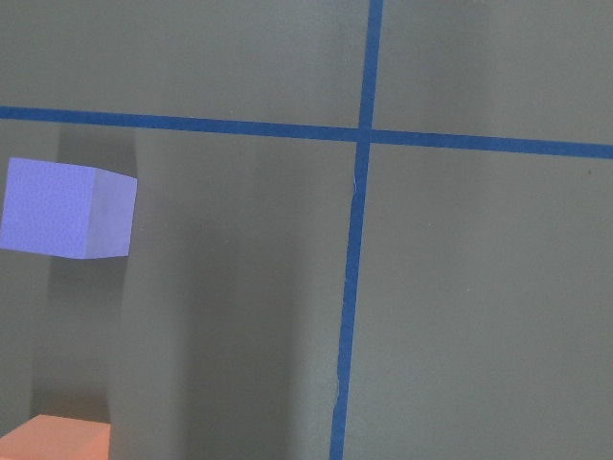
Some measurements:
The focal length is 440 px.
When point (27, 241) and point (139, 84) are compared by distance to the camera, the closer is point (27, 241).
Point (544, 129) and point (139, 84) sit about 307 millimeters from each other.
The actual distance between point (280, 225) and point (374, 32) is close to 161 millimeters.
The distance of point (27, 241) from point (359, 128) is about 242 millimeters.
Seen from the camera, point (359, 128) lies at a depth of 331 millimeters.
